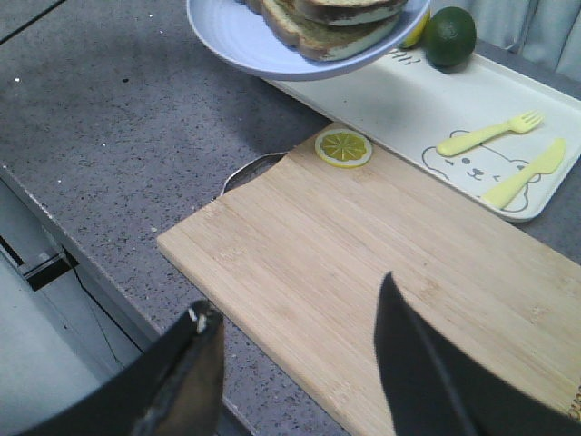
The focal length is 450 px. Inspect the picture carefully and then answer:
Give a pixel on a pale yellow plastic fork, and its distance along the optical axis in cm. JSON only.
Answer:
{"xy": [478, 135], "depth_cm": 50.0}

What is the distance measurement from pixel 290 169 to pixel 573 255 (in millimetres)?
271

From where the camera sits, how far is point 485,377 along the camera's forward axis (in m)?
0.07

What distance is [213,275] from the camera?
34.4 centimetres

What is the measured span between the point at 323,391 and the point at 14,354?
3.439 feet

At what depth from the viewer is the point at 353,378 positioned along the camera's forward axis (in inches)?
11.78

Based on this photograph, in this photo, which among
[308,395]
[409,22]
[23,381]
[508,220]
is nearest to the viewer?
[308,395]

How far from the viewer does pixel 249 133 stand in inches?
19.21

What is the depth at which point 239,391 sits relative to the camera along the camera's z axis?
0.30 metres

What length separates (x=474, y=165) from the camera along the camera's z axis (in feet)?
1.57

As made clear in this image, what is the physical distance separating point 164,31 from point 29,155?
0.28 meters

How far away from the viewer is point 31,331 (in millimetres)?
1104

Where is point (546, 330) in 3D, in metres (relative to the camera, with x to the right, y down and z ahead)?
(0.193, 0.091, 0.336)

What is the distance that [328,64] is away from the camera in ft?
1.27

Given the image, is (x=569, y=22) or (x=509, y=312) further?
(x=569, y=22)

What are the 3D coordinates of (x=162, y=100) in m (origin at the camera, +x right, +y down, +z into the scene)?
(-0.144, -0.122, 0.513)

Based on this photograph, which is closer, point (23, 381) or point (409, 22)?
point (409, 22)

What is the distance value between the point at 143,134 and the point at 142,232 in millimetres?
131

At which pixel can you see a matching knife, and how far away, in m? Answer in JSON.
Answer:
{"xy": [526, 173], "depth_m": 0.473}
